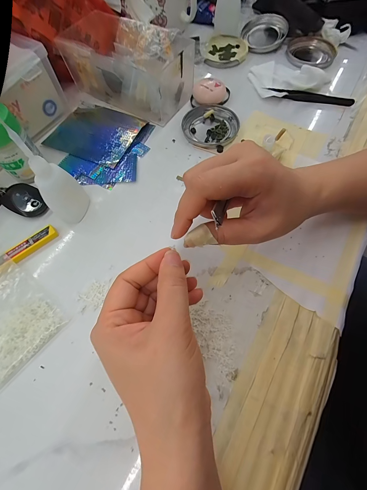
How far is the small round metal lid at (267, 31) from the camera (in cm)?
40.3
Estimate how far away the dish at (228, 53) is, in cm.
39.8
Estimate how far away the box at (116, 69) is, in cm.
33.8
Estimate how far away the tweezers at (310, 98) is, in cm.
34.2
